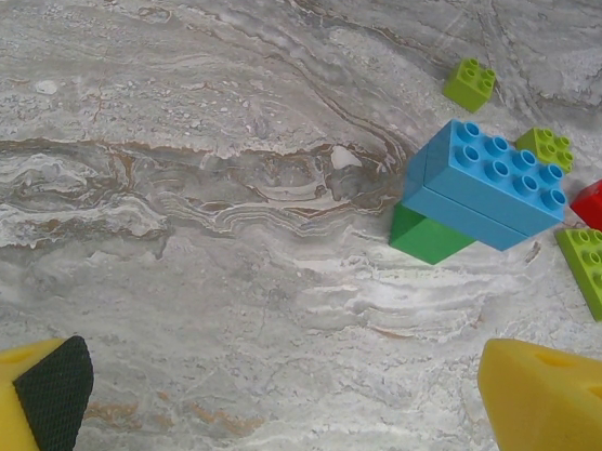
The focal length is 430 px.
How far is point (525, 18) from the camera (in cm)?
46.1
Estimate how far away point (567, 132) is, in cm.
37.9
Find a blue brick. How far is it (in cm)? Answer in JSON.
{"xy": [500, 181], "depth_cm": 19.4}
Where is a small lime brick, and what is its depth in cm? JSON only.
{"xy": [469, 85], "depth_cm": 33.1}
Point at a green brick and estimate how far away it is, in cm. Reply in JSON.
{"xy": [418, 235], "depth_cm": 24.0}
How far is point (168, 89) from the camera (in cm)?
25.9
